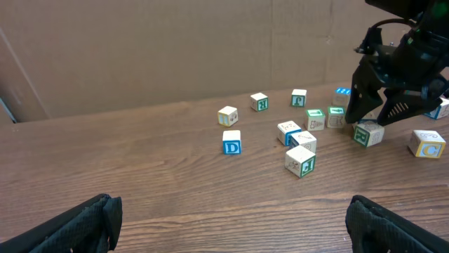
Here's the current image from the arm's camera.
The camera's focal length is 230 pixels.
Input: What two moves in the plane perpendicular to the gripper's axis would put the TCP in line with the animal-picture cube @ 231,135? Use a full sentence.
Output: The in-plane displacement from the gripper axis to the animal-picture cube @ 231,135 amounts to 11 millimetres right and 111 millimetres down.
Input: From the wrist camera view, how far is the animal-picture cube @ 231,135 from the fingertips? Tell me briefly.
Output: Distance from the fingertips to the animal-picture cube @ 231,135: 292 millimetres.
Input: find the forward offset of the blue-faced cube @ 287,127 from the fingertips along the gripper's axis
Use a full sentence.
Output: The forward distance from the fingertips along the tool axis to the blue-faced cube @ 287,127 is 284 millimetres.
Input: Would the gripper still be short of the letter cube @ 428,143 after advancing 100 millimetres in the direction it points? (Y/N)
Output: Y
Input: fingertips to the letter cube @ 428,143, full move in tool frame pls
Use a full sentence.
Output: The fingertips will meet the letter cube @ 428,143 after a gripper-frame move of 294 millimetres right, 93 millimetres down and 212 millimetres forward.
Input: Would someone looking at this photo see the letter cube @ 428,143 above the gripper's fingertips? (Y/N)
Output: Y.
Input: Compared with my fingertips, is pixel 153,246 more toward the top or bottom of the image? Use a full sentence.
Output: Pixel 153,246 is closer to the bottom edge than the fingertips.
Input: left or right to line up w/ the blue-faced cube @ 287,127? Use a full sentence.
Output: Compared with the jaws, the blue-faced cube @ 287,127 is off to the right.
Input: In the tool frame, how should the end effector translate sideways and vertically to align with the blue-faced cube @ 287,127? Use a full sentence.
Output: To center the blue-faced cube @ 287,127 on the tool axis, the gripper moves 109 millimetres right and 103 millimetres down.
